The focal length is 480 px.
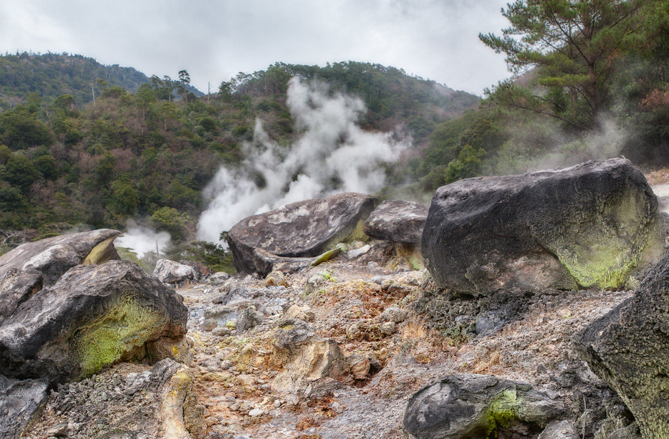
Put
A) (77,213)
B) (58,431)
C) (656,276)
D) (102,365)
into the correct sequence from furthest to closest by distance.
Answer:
(77,213) → (102,365) → (58,431) → (656,276)

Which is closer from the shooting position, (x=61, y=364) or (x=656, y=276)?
(x=656, y=276)

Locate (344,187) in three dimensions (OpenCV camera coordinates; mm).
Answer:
(608, -1974, 29930)

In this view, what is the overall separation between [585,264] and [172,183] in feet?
93.3

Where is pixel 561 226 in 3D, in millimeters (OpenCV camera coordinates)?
(1931, 64, 4245)

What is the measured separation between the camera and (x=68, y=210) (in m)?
26.4

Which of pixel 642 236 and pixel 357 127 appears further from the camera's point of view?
pixel 357 127

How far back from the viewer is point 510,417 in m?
2.57

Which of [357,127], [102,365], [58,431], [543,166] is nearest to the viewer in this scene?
[58,431]

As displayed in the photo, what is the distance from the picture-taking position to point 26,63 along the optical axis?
223 ft

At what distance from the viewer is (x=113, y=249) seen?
7.64 m

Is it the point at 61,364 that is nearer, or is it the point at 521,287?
the point at 61,364

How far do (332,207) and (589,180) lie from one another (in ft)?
29.2

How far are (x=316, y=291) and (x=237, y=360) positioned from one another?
2.48 m

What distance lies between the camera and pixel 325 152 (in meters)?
33.4

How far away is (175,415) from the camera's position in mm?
3218

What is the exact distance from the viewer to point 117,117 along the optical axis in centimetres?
3523

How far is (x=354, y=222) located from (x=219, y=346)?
23.2 feet

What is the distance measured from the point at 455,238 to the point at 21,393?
12.5 ft

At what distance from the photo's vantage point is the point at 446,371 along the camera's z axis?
11.8ft

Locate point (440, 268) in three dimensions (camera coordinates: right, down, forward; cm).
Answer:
(105, 49, 488)

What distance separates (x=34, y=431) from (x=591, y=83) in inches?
659

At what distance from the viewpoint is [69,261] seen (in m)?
6.47
